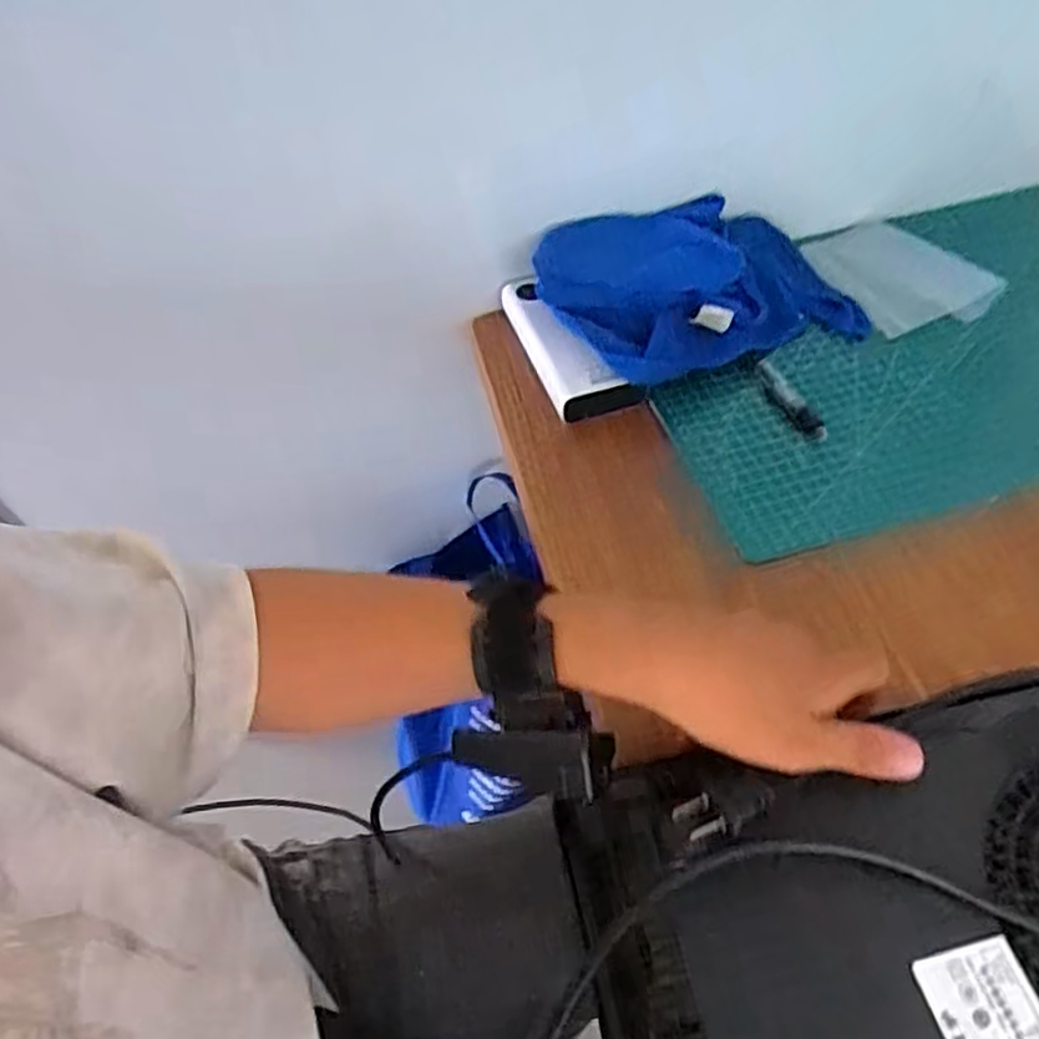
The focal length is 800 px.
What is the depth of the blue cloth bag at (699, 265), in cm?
60.1
